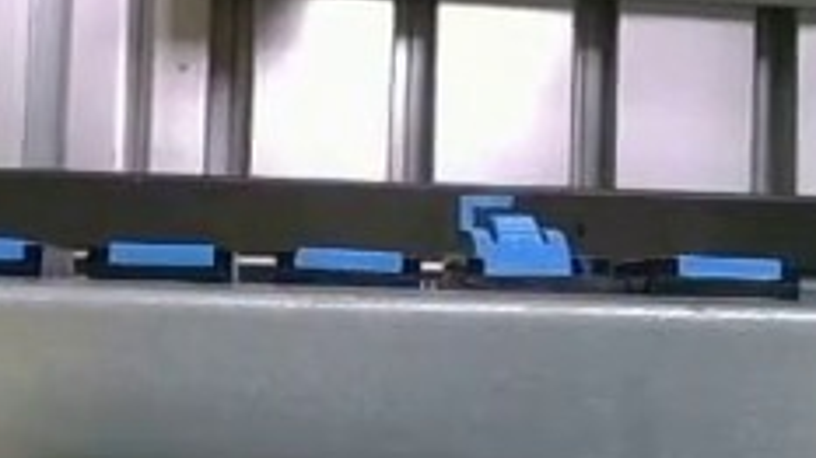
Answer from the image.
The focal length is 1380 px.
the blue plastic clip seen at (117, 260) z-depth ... 146 millimetres
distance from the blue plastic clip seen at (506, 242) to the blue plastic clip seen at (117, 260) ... 45 millimetres
